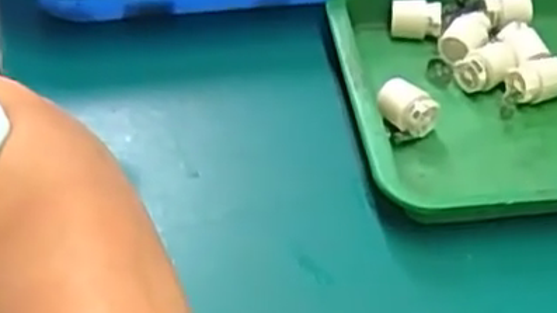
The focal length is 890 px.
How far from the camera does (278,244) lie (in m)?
0.376

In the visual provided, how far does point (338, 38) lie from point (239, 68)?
6.0 cm

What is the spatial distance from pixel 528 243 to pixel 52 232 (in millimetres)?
213

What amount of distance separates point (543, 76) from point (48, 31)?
26.6 cm

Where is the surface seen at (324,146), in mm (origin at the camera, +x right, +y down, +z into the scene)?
(23, -5, 431)

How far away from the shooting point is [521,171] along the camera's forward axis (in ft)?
1.357

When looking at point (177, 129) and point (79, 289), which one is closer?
point (79, 289)

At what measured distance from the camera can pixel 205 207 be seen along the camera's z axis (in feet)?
1.283

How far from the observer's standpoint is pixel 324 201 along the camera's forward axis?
1.323 ft

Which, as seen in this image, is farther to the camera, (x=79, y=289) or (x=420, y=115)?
(x=420, y=115)

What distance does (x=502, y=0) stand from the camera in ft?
1.588

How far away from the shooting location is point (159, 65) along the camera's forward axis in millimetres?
472

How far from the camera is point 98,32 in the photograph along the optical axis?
48.8 centimetres

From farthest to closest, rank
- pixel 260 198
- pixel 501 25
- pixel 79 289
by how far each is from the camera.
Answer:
pixel 501 25
pixel 260 198
pixel 79 289

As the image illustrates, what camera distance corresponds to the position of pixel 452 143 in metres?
0.424

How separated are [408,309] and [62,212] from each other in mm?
150

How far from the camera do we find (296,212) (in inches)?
15.51

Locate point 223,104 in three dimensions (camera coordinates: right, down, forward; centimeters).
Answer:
(-2.8, -2.6, 45.3)

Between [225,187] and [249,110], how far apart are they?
0.059 meters

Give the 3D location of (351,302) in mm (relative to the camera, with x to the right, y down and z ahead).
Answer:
(30, 60, 362)

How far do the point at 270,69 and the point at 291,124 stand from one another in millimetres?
50

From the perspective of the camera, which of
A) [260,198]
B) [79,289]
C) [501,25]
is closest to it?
[79,289]
